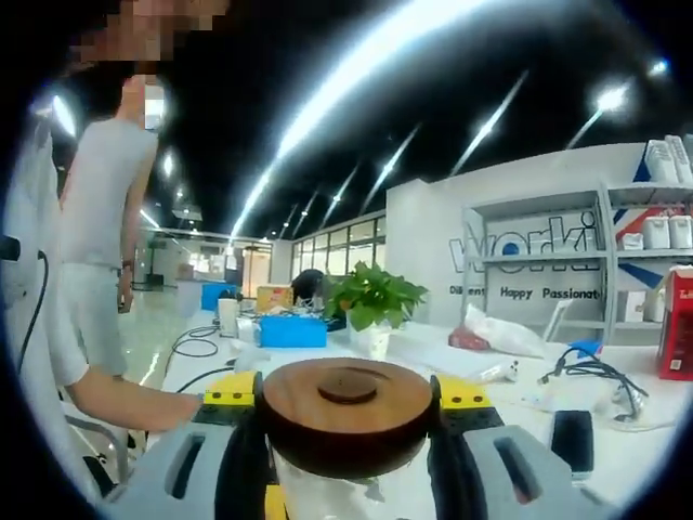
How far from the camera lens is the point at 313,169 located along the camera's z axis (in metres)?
3.667

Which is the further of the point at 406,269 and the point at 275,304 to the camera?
the point at 406,269

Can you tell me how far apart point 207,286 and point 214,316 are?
292 mm

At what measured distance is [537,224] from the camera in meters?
1.971

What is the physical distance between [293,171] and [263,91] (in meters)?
1.900

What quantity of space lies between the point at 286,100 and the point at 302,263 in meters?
4.866

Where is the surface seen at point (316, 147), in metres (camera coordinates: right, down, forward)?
(-0.547, -1.736, 3.046)

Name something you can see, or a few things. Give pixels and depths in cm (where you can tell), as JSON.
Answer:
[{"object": "person", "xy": [97, 249]}, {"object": "round brown lid", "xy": [349, 410], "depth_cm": 7.3}, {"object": "potted plant", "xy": [374, 309], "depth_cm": 75.6}]

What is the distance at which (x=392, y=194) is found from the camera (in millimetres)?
3848

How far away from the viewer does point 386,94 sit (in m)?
1.929

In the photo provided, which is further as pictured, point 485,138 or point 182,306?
point 182,306

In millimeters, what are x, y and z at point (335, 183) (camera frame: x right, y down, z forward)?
(-354, -1547, 4128)

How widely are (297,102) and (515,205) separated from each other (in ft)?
8.528

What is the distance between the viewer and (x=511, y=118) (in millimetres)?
1756

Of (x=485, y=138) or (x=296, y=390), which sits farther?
(x=485, y=138)

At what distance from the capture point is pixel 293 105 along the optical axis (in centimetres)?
210.2

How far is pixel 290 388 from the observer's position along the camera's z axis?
0.279 feet

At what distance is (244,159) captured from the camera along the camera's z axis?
3.157 m
